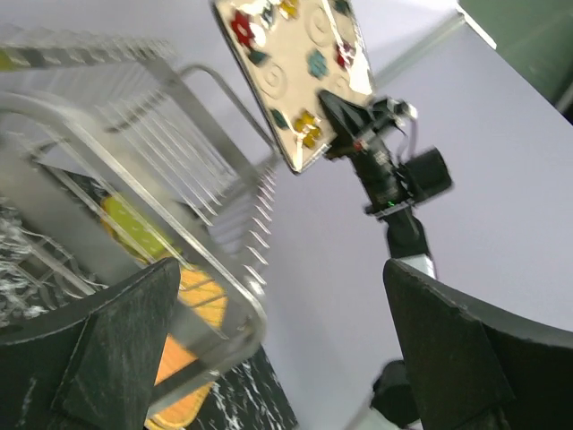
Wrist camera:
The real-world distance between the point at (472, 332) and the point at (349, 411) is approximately 94.5 cm.
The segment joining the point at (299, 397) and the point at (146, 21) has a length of 92.9 cm.
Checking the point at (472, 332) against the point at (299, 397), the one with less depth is the point at (472, 332).
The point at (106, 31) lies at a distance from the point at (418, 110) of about 74.0 cm.
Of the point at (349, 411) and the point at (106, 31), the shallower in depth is the point at (106, 31).
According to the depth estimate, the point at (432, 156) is 49.0 cm from the camera.
